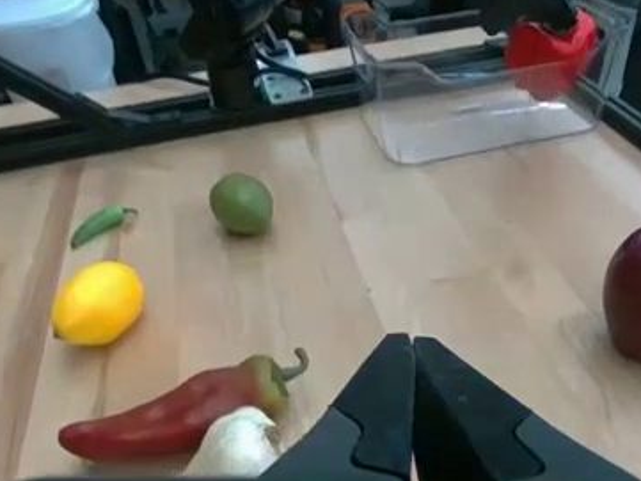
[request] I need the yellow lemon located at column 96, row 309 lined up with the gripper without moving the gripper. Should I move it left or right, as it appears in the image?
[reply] right
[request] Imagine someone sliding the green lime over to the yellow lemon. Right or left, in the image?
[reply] left
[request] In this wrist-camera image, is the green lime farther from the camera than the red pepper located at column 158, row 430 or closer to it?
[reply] farther
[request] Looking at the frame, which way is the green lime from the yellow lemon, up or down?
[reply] up
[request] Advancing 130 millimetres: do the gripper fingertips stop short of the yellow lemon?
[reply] Yes
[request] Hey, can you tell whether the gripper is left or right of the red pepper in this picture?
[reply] right
